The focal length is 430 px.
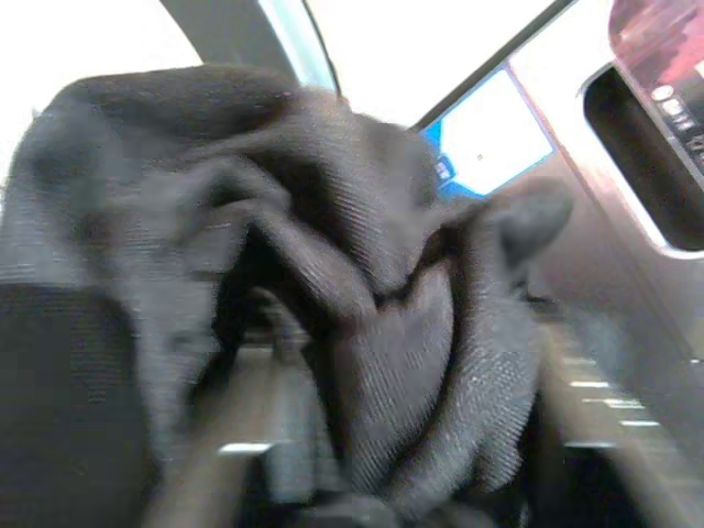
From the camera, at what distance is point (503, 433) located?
0.073 meters

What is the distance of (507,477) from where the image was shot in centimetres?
7.3
